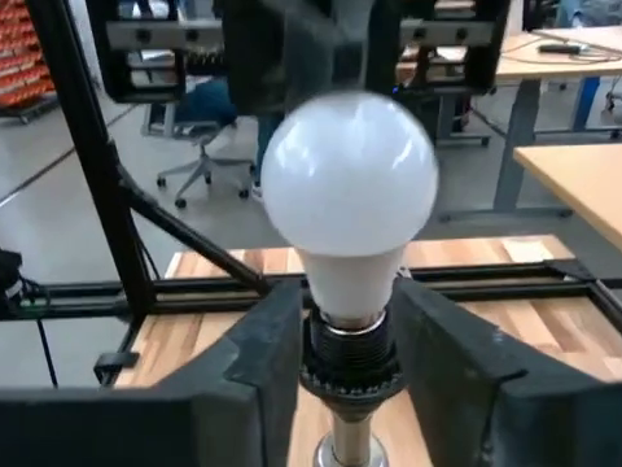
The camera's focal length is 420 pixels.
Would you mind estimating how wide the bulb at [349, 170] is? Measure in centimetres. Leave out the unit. 4.9
